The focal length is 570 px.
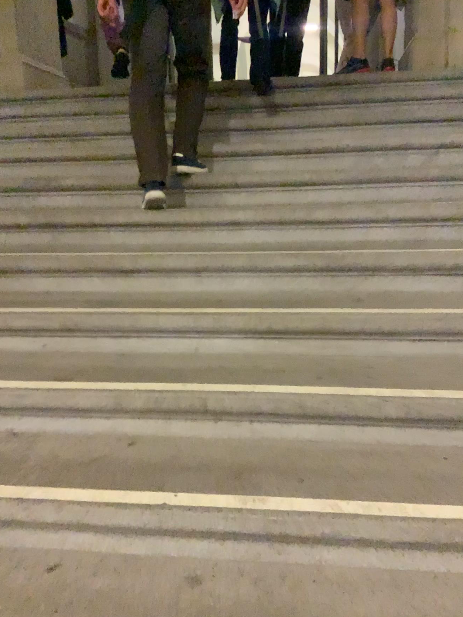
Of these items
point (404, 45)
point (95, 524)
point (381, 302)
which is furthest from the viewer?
point (404, 45)

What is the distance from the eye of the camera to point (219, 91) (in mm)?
3549

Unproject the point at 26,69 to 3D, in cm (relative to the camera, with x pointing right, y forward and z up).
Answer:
(-157, 430, 182)

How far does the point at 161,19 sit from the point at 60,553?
2.15 m

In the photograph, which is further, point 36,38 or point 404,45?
point 36,38

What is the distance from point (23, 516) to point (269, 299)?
3.34 feet

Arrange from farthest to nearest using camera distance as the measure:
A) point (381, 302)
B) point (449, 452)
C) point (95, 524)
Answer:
1. point (381, 302)
2. point (449, 452)
3. point (95, 524)

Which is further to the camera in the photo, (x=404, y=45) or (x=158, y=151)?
(x=404, y=45)

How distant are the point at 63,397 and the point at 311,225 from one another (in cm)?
124

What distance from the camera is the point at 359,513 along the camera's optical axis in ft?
4.11

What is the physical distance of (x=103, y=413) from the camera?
65.7 inches

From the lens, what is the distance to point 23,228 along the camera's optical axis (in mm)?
2510

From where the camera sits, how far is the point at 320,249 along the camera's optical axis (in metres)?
2.22

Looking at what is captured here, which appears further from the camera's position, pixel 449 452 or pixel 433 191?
pixel 433 191

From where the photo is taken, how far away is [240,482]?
4.59ft

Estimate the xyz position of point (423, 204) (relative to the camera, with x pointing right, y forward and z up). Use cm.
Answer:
(82, 239, 44)

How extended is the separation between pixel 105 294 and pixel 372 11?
9.52ft

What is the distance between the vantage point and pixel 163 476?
4.72ft

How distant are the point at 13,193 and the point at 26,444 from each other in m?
1.54

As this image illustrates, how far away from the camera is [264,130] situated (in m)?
3.07

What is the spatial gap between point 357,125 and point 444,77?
1.00 meters

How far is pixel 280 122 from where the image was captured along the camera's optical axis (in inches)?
123

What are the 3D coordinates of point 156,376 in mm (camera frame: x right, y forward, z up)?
(-231, 1748, -208)
